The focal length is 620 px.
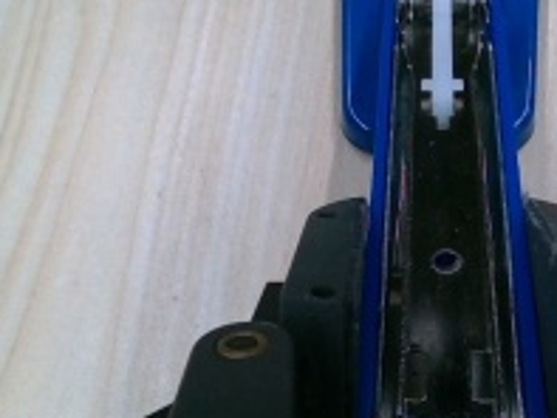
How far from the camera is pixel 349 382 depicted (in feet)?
0.25

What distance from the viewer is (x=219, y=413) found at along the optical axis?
0.06 meters

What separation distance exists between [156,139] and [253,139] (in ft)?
0.09

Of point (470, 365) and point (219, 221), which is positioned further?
point (219, 221)

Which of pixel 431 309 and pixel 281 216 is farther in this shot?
pixel 281 216

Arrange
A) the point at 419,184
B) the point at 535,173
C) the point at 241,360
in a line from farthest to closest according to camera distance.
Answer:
the point at 535,173, the point at 419,184, the point at 241,360

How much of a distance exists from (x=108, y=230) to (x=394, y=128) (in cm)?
9.6

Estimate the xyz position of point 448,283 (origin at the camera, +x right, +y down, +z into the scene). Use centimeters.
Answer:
(2.5, 1.1, 8.6)

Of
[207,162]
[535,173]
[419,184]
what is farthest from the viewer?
[207,162]

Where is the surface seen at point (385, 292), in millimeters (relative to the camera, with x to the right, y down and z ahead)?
(16, 12, 87)

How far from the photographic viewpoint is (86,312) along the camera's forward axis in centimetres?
16.6

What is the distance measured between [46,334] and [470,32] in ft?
0.41

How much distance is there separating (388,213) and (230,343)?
3.3 centimetres

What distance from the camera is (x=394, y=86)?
106 mm

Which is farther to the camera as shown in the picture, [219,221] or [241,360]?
[219,221]

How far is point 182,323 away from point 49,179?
5.6cm

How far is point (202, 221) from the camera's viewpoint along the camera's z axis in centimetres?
16.7

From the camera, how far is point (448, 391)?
78 millimetres

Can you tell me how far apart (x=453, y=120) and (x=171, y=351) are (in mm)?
94

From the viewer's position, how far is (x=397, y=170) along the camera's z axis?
9.7 centimetres

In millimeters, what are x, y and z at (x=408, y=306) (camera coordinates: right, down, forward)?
(19, 14, 85)

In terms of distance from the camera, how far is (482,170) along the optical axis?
0.10 meters

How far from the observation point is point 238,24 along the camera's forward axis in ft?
0.60
